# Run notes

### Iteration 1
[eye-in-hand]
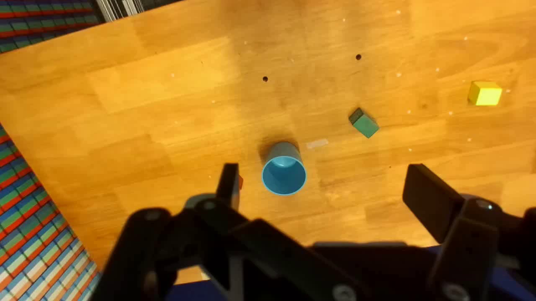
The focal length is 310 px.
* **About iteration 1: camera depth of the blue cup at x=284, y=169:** 61.3 centimeters.

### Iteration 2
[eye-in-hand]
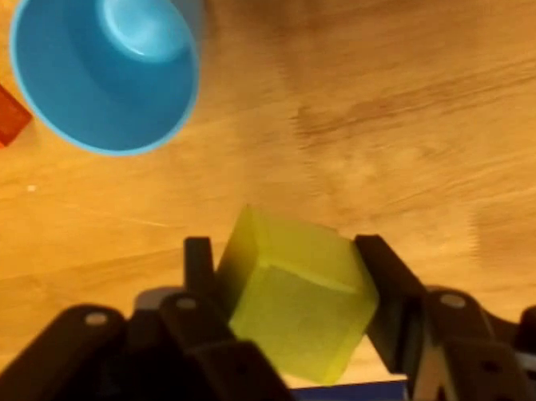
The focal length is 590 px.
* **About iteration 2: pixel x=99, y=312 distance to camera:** 11.3 centimeters.
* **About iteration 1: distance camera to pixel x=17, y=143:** 64.1 centimeters.
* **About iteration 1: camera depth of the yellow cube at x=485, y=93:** 52.2 centimeters.
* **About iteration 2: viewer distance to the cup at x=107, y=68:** 30.6 centimeters.
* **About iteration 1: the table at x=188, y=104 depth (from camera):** 58.6 centimeters.
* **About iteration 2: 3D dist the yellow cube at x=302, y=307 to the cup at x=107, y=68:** 21.1 centimeters.
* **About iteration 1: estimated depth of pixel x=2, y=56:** 56.9 centimeters.
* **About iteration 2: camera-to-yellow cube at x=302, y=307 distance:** 14.3 centimeters.
